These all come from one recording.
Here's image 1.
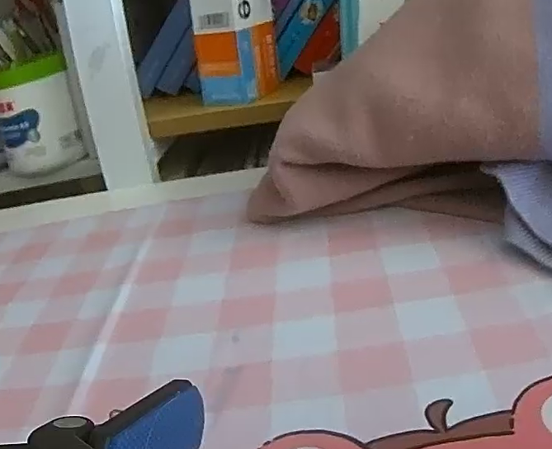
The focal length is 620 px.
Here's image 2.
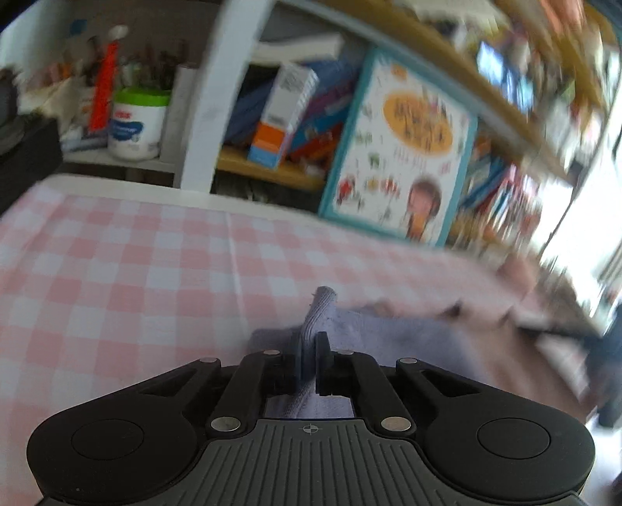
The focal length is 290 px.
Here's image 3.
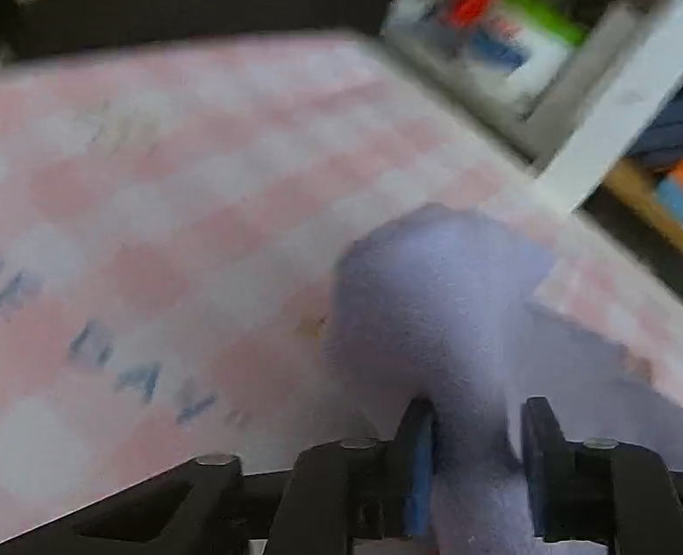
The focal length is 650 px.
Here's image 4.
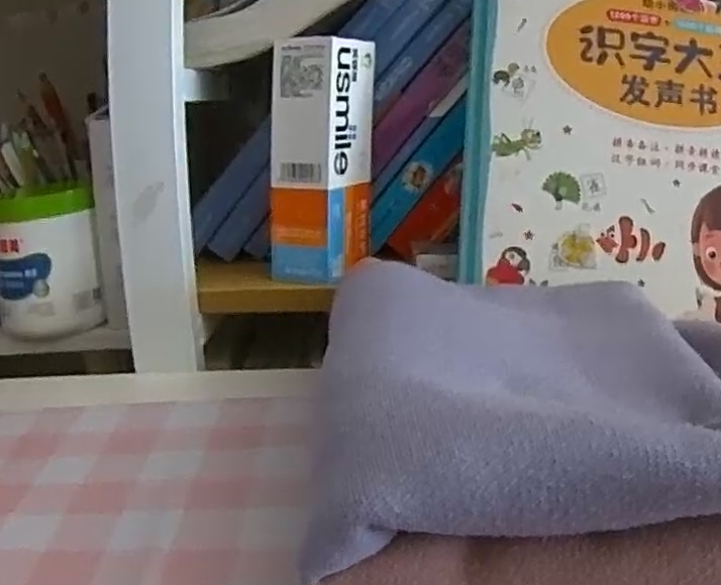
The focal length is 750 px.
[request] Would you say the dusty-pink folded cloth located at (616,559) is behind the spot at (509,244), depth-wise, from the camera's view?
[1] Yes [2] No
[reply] 2
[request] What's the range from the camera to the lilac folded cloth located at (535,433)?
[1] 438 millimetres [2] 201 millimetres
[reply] 2
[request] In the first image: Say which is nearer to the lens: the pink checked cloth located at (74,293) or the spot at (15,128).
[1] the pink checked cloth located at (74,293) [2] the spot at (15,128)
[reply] 1
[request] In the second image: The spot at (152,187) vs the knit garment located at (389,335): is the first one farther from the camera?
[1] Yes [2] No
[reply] 1
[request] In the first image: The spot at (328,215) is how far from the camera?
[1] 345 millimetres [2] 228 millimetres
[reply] 1
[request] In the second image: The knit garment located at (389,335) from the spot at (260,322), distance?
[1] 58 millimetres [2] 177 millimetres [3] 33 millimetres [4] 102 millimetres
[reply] 4
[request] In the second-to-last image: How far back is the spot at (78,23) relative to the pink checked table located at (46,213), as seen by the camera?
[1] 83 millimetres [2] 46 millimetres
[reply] 1
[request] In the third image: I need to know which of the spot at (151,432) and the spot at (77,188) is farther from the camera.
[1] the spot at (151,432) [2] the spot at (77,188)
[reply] 2
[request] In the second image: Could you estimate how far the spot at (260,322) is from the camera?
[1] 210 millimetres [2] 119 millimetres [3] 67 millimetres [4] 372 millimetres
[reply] 1
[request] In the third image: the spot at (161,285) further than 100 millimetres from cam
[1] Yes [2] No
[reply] 1
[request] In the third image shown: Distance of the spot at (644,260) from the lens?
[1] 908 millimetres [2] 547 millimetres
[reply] 2
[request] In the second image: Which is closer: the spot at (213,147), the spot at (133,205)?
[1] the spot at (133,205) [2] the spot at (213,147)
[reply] 1
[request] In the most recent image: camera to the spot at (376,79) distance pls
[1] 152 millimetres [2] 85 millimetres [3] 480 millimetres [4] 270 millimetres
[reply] 3
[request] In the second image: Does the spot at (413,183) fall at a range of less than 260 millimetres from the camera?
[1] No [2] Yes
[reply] 1
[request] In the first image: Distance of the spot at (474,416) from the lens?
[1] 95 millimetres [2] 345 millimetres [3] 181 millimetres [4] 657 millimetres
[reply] 3
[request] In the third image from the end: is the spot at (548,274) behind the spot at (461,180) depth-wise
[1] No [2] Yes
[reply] 2
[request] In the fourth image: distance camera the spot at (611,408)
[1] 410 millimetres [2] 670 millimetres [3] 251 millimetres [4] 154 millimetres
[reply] 3
